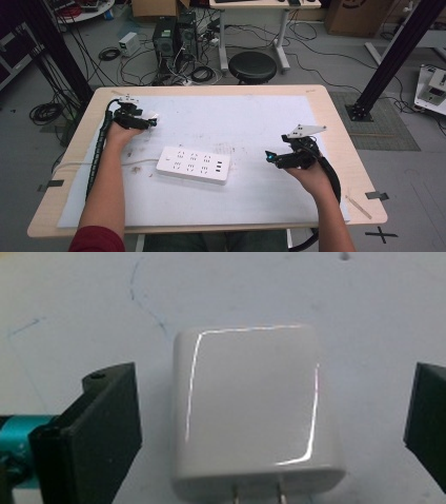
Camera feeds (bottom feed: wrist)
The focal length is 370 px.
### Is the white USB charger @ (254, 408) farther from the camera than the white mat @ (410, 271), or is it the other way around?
white mat

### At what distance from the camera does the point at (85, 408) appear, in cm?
7.7

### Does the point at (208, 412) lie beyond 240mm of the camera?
no

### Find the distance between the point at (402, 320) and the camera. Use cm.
15.3

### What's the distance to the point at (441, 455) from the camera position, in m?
0.084

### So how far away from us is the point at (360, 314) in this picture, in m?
0.155

